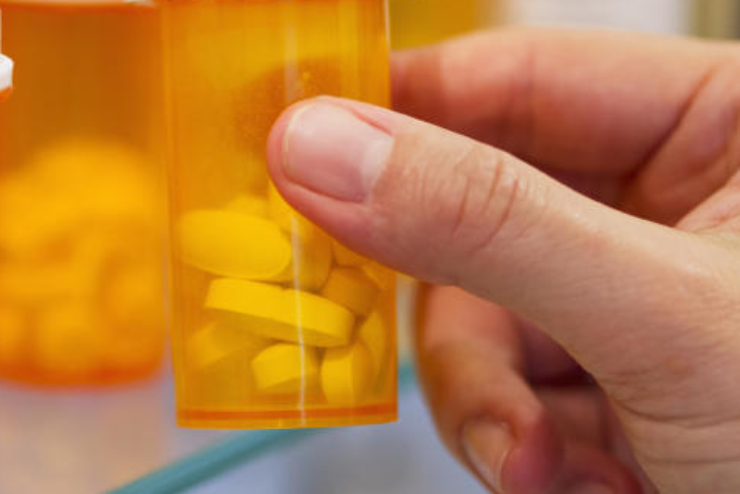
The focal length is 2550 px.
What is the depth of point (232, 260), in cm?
34.2
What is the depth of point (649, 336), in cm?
33.6
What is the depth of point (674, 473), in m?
0.352
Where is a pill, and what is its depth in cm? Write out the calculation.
Pixel: (280, 312)
Endpoints: (206, 293), (350, 330)
Apparent size = √((350 - 206)² + (330 - 293)²) = 149 px
Physical size ≈ 2.0 cm
Distance from the camera = focal length · physical size / apparent size = 2550 · 2.0 / 149 = 34.2 cm
